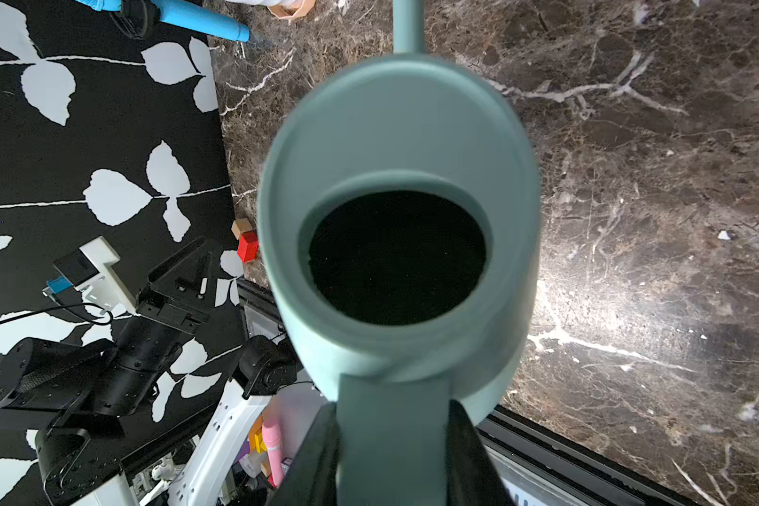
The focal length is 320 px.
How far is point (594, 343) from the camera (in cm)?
30.7
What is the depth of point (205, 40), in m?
0.681
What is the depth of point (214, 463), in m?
0.492
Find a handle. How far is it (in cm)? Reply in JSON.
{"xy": [405, 477], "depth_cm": 6.9}
